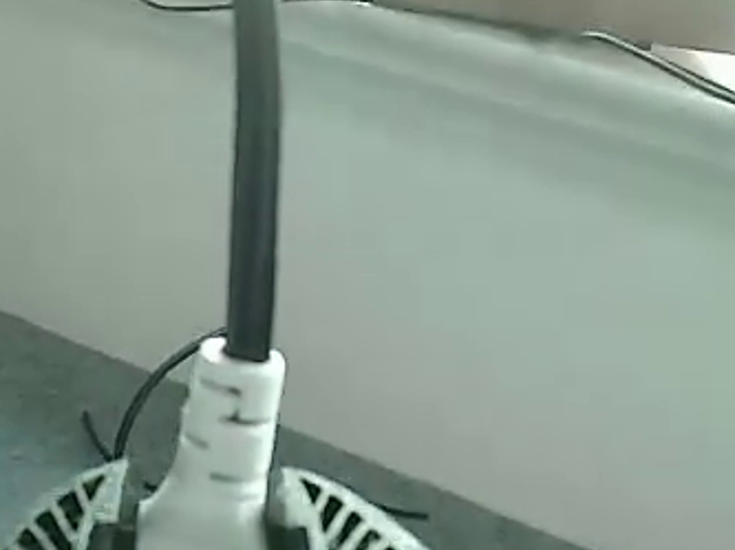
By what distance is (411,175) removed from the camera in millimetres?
531

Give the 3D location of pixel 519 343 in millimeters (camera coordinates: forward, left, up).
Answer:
(550, -82, -37)

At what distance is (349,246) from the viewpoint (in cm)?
56.2

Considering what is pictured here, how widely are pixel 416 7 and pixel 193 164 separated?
171 mm

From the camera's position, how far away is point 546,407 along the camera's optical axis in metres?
0.561

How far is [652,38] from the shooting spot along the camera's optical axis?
47.0 cm

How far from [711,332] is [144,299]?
0.333m

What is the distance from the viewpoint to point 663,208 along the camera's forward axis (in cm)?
49.4

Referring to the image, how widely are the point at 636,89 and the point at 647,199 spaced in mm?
60

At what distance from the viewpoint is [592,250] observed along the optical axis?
0.514 metres

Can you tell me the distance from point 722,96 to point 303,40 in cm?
19.8

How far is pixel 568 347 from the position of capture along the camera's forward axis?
1.779 ft

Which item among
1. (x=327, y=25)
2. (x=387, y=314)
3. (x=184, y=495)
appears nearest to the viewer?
(x=184, y=495)

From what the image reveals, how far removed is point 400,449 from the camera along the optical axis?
1.990 feet

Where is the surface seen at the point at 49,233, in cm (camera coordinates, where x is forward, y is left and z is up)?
(63.3, 20.7, 2.8)

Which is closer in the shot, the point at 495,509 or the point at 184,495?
the point at 184,495

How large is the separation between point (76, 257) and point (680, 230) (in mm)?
366

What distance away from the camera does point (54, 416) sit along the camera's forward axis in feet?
1.802

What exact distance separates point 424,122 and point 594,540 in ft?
0.853

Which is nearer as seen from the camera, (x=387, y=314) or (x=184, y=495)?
(x=184, y=495)

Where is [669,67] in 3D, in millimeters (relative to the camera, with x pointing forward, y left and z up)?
(452, -131, 90)

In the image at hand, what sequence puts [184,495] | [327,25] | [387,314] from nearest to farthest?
[184,495]
[327,25]
[387,314]
